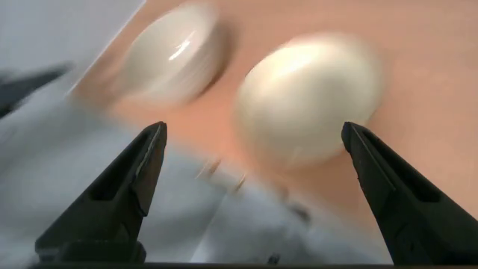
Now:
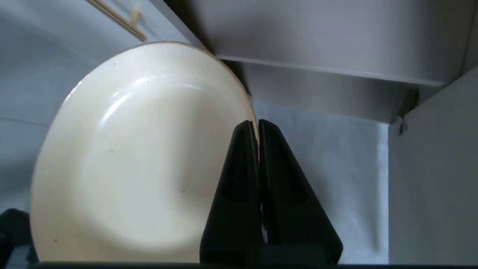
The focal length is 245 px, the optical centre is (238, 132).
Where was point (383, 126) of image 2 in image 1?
out of view
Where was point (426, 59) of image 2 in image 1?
out of view
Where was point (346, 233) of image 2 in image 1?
out of view
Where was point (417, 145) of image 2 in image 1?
out of view
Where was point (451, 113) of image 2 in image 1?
out of view
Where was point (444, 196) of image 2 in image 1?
out of view
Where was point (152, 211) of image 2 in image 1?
out of view
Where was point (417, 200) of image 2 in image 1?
out of view
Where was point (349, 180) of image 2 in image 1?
out of view
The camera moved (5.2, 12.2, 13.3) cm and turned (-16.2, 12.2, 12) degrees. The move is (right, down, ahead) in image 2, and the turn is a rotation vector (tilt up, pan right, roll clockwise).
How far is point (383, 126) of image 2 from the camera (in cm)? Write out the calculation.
Same point in image 1: out of view, so can't triangulate
Estimated depth ≈ 71.5 cm
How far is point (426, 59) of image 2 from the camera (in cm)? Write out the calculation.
Same point in image 1: out of view, so can't triangulate
Estimated depth ≈ 36.4 cm
